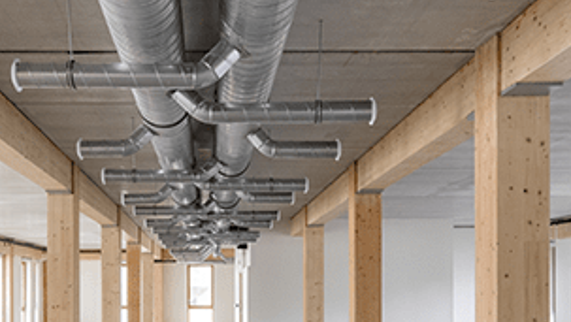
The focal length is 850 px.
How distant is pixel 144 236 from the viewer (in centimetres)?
2147

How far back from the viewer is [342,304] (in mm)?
18329

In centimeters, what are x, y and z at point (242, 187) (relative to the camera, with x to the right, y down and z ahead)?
(-48, 29, 921)

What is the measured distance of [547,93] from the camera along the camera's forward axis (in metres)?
5.62

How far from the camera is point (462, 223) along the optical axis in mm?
20618

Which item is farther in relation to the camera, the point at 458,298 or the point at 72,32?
the point at 458,298

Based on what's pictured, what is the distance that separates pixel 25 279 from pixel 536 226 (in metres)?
24.6

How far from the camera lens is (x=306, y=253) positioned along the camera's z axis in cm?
1581

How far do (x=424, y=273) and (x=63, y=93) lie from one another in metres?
12.9

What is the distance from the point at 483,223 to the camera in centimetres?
584

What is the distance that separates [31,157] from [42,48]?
2.64 metres

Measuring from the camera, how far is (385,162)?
9.33m

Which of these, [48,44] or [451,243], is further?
[451,243]

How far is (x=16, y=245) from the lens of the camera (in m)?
25.6

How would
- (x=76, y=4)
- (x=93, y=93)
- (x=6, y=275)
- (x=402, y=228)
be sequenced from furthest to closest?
(x=6, y=275)
(x=402, y=228)
(x=93, y=93)
(x=76, y=4)

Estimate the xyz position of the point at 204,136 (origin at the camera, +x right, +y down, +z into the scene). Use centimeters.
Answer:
(-83, -25, 857)

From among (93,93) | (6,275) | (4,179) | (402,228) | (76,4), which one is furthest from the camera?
(6,275)

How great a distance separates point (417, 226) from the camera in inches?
736

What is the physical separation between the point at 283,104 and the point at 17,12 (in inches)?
70.2

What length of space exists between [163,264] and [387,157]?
2359 centimetres

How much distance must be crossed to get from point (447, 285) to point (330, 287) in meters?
2.53

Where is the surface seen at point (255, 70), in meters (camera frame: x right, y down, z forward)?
(-0.18, -0.51, 4.84)

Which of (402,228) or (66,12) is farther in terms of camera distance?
(402,228)
